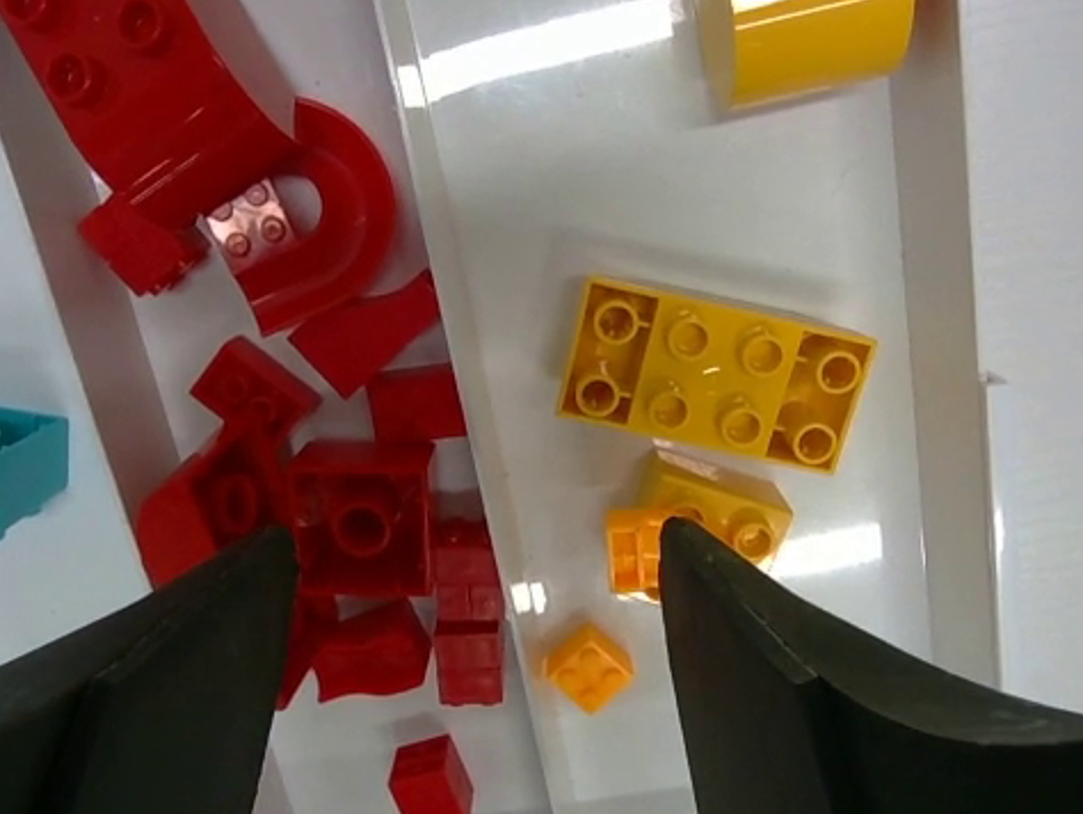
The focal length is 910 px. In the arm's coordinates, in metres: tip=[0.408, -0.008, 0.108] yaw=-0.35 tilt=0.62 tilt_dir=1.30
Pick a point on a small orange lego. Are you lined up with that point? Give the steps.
Small orange lego: pixel (590, 668)
Spot straight below the gripper: (504, 429)
Gap right in the image ≈ 0.021 m
Gap up in the image ≈ -0.060 m
Image right, in the arm's axes = (cos(yaw), sin(yaw)) = (cos(-0.35), sin(-0.35)) = (0.939, -0.343)
Image up, in the arm's axes = (-sin(yaw), cos(yaw)) = (0.343, 0.939)
Move = gap right × image right + gap up × image up = 0.021 × (0.939, -0.343) + (-0.060) × (0.343, 0.939) = (-0.001, -0.064) m
Goal = tip + move = (0.408, -0.008) + (-0.001, -0.064) = (0.407, -0.072) m
Length of the move = √((-0.001)² + (-0.064)²) = 0.064 m
Lined up (within 0.02 m)? 0.064 ≥ 0.02, so no
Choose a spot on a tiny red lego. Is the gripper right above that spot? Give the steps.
Tiny red lego: pixel (428, 783)
Spot straight below the gripper: (504, 429)
Gap right in the image ≈ -0.020 m
Gap up in the image ≈ -0.093 m
Image right, in the arm's axes = (cos(yaw), sin(yaw)) = (cos(-0.35), sin(-0.35)) = (0.939, -0.343)
Image up, in the arm's axes = (-sin(yaw), cos(yaw)) = (0.343, 0.939)
Move = gap right × image right + gap up × image up = -0.020 × (0.939, -0.343) + (-0.093) × (0.343, 0.939) = (-0.051, -0.080) m
Goal = tip + move = (0.408, -0.008) + (-0.051, -0.080) = (0.357, -0.088) m
Length of the move = √((-0.051)² + (-0.080)²) = 0.095 m
Lined up (within 0.02 m)? 0.095 ≥ 0.02, so no
